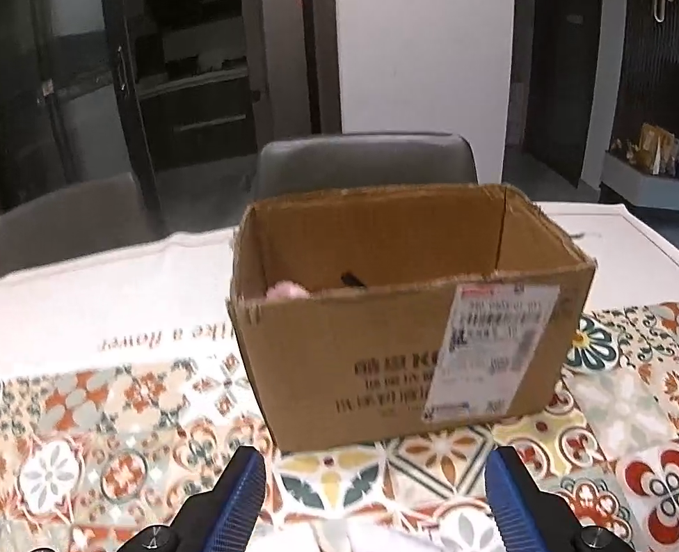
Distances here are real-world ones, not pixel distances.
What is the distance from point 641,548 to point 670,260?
1.621 feet

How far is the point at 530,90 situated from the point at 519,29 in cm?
54.9

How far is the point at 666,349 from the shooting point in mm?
370

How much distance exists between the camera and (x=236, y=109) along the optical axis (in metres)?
3.087

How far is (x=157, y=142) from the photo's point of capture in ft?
10.310

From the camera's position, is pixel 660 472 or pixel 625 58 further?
pixel 625 58

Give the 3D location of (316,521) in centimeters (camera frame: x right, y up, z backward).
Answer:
(-1.9, -17.0, -26.5)

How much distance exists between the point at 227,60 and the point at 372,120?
2.393 m

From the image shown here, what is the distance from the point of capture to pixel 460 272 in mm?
403

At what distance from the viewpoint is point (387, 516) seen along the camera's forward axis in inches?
10.40

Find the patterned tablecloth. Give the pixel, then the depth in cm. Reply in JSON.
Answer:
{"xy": [53, 463], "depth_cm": 31.4}

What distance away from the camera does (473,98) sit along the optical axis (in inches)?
52.80

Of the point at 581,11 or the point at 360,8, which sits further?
the point at 581,11

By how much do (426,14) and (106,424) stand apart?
137.4 centimetres

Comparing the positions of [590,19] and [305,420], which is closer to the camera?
[305,420]

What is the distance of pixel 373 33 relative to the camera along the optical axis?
121.1 centimetres

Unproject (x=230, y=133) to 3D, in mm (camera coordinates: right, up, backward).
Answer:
(-857, 1131, -3174)

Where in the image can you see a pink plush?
(286,289)

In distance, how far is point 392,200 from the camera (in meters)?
0.359

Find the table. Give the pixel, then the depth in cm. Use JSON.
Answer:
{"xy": [33, 303], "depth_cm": 56.2}
